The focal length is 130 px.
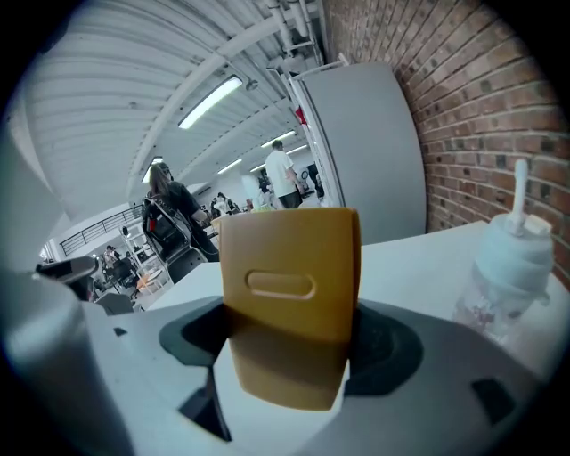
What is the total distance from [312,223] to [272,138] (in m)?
4.947

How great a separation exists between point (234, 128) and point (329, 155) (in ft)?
11.980

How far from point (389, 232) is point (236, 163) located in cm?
486.5

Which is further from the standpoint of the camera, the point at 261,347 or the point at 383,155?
the point at 383,155

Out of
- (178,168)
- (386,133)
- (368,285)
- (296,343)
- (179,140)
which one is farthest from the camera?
(178,168)

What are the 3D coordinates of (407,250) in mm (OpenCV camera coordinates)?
(302, 51, 269)

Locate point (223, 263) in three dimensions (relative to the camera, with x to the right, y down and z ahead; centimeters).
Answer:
(-3.6, 1.9, 7.2)

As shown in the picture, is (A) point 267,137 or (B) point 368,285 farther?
(A) point 267,137

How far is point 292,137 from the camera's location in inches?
165.00

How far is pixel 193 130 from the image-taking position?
7.400ft

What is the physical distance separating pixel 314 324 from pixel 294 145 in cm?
523.0

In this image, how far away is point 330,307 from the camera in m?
0.062

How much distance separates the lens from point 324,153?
0.637m

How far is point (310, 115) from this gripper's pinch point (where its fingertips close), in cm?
81.4

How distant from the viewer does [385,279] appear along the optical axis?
233mm

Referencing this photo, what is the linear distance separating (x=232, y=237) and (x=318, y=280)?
0.164ft

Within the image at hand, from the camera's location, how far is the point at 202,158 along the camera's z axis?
11.676 feet

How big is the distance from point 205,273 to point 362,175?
91.6 centimetres

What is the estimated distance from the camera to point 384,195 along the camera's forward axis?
2.060 ft

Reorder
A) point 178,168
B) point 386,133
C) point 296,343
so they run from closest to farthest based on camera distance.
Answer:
point 296,343
point 386,133
point 178,168

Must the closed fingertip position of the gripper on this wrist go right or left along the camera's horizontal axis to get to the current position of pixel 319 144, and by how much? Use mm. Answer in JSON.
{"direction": "right", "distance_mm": 178}

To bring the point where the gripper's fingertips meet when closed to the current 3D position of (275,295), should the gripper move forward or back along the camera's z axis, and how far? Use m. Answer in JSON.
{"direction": "back", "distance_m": 0.041}

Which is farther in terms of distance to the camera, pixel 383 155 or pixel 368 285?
pixel 383 155

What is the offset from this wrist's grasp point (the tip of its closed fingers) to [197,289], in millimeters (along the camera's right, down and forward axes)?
(-340, 176, 338)

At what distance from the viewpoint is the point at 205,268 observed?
60.8 centimetres

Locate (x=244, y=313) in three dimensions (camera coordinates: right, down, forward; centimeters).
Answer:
(-2.4, 4.7, 6.7)

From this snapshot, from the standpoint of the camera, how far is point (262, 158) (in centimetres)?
423.3
